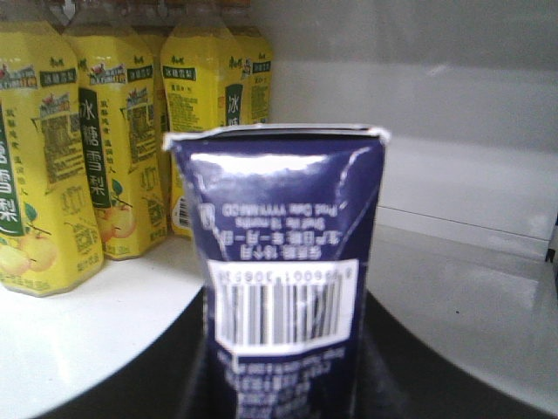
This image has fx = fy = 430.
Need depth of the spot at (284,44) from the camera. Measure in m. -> 0.422 meters
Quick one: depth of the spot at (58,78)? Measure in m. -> 0.273 meters
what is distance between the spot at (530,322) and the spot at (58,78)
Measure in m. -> 0.346 meters
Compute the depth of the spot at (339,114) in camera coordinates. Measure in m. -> 0.420 meters
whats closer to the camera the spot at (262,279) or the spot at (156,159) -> the spot at (262,279)
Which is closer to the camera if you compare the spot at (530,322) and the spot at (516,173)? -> the spot at (530,322)
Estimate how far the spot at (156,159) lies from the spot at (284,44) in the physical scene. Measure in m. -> 0.171 meters
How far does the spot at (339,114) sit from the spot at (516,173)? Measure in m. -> 0.162 meters
